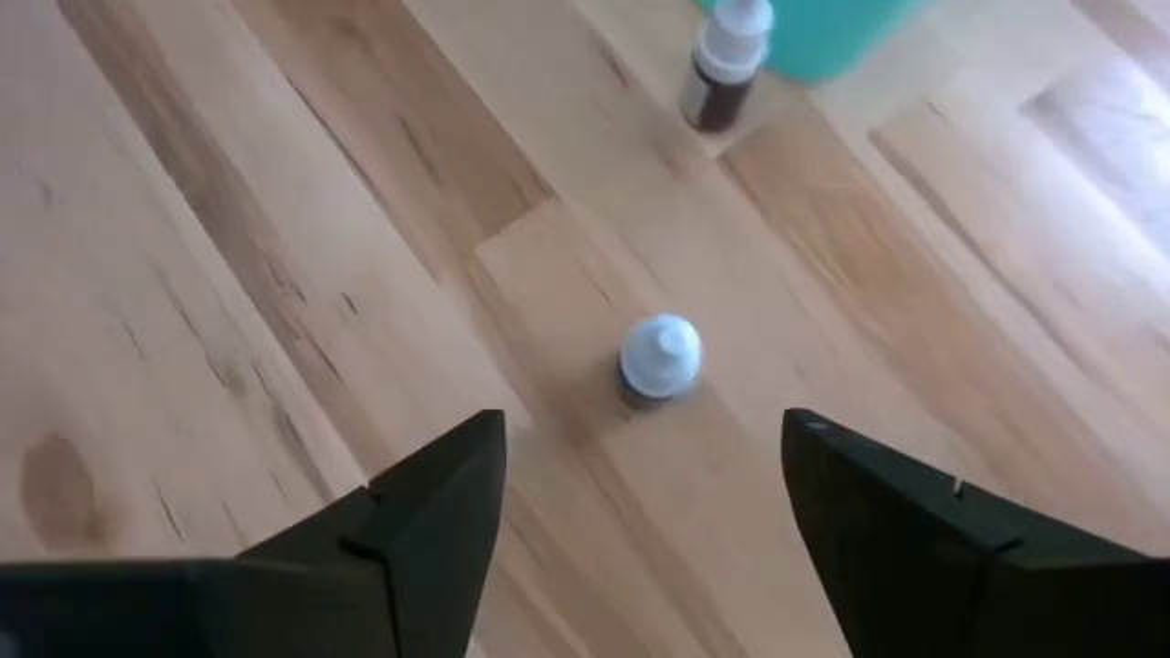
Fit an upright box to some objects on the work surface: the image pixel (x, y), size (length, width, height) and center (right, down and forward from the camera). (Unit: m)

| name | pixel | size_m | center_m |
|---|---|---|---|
| small white-capped bottle | [660, 359] | [0.017, 0.015, 0.043] | [0.016, 0.009, 0.142] |

